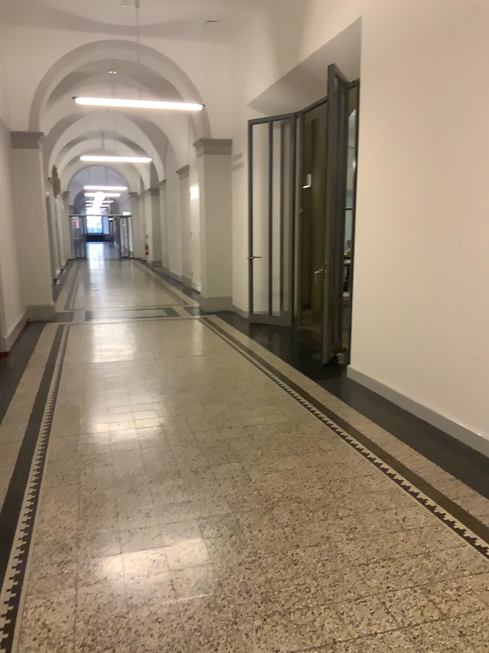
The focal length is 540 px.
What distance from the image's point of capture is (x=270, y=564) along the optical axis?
8.10ft

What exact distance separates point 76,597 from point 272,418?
2.29m

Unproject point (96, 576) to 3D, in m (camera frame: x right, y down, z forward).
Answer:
(-0.64, 1.12, 2.37)

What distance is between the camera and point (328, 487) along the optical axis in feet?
10.4

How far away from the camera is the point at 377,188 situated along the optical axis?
4828 mm

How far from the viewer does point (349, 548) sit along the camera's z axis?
258 cm

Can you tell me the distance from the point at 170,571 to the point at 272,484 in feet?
3.14

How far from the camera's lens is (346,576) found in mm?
2373

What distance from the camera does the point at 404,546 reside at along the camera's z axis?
8.51 ft

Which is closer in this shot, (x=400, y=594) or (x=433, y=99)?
(x=400, y=594)

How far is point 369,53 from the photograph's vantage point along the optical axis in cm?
489

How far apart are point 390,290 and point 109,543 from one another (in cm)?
315

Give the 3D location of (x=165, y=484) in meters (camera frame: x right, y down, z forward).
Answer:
(-0.46, 0.98, 3.22)

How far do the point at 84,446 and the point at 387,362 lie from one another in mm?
2663

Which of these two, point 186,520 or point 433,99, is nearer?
point 186,520

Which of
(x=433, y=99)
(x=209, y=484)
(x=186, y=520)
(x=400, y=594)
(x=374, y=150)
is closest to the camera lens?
(x=400, y=594)

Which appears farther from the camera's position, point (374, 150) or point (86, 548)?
point (374, 150)

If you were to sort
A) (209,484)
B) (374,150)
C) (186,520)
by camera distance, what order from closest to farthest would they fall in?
(186,520) → (209,484) → (374,150)

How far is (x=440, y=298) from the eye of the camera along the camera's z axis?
13.1 feet

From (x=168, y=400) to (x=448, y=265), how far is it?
252 centimetres

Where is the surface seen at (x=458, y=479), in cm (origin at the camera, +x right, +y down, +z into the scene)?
(129, 96, 324)

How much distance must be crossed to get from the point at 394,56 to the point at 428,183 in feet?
4.02

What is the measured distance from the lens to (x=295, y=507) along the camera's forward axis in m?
2.95
